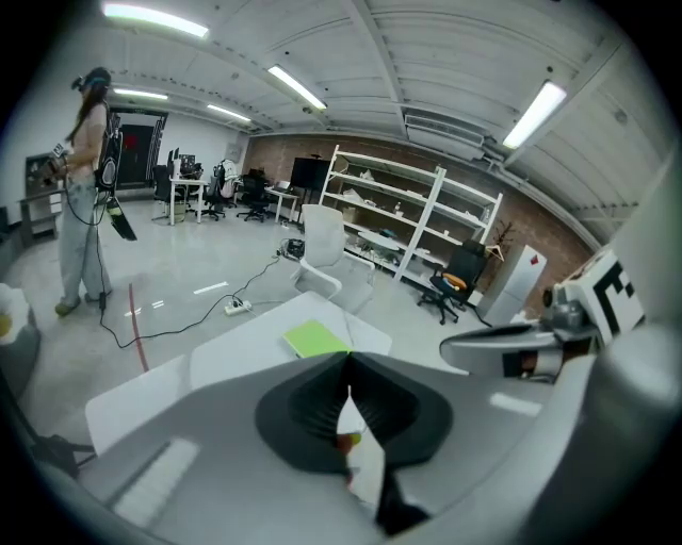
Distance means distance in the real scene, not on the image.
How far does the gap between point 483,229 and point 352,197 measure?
7.864 ft

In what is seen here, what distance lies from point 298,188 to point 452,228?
3.671m

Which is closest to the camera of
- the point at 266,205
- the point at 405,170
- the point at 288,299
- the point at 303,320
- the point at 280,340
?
the point at 280,340

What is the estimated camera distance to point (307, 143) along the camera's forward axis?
3.582m

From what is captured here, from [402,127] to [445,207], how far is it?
1644 mm

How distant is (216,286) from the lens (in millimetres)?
1183

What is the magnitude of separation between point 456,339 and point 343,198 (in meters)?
3.091

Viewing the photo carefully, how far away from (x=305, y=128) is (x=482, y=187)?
4.516m

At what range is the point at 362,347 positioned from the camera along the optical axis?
612mm

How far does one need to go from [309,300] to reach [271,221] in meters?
3.545

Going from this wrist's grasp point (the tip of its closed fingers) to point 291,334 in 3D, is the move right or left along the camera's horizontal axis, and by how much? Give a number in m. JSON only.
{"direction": "left", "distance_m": 0.197}

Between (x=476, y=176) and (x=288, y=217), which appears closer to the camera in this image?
(x=476, y=176)

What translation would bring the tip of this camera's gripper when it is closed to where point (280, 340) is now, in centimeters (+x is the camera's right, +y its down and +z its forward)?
(-23.8, 18.4, 40.7)

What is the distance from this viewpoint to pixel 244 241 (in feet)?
7.266

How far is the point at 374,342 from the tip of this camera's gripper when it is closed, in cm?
61.4

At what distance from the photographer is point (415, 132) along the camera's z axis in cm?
212.1

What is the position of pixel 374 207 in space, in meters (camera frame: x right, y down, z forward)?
(0.509, -1.187, 2.749)

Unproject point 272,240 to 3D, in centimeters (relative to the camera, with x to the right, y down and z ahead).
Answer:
(-127.4, -56.6, 259.6)

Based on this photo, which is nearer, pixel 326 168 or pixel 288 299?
pixel 288 299

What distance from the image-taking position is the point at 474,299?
2.669 m

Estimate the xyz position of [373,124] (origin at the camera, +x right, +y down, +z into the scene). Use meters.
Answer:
(0.579, -3.176, 2.665)

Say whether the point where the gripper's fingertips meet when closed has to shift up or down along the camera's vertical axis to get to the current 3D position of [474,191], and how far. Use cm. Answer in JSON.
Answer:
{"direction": "up", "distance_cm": 127.6}

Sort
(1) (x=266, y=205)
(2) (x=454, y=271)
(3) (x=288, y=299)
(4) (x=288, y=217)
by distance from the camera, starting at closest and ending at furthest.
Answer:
(3) (x=288, y=299)
(2) (x=454, y=271)
(1) (x=266, y=205)
(4) (x=288, y=217)

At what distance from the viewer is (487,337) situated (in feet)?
0.350

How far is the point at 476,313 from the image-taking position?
2.545m

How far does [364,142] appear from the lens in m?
2.997

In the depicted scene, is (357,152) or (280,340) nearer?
(280,340)
